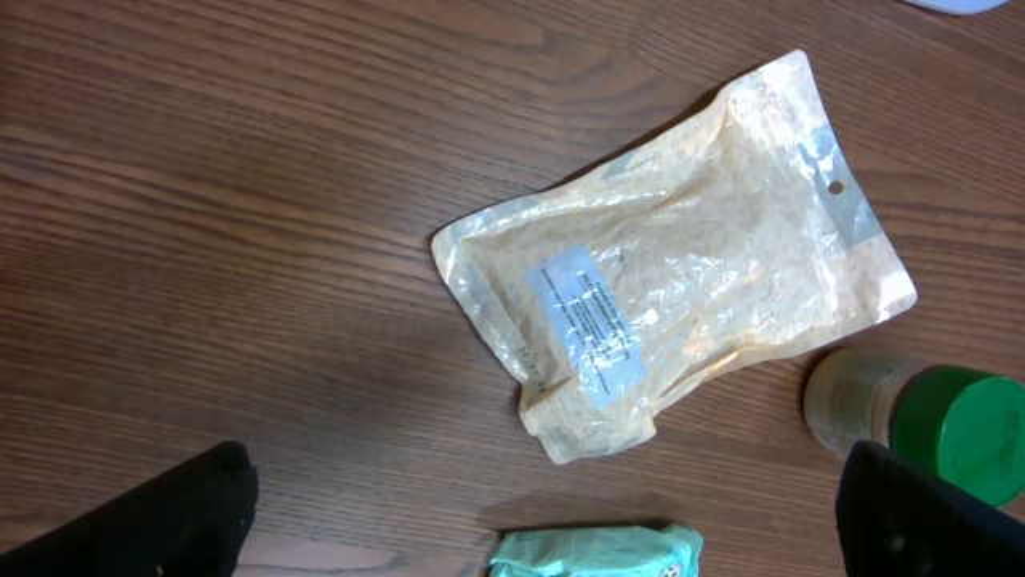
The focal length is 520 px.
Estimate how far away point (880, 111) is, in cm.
32.2
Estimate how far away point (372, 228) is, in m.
0.259
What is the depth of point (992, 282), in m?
0.350
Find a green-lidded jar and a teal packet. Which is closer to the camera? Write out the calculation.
Green-lidded jar: pixel (940, 411), depth ≈ 24.6 cm
Teal packet: pixel (631, 552), depth ≈ 27.6 cm
Depths: 24.6 < 27.6
Answer: green-lidded jar
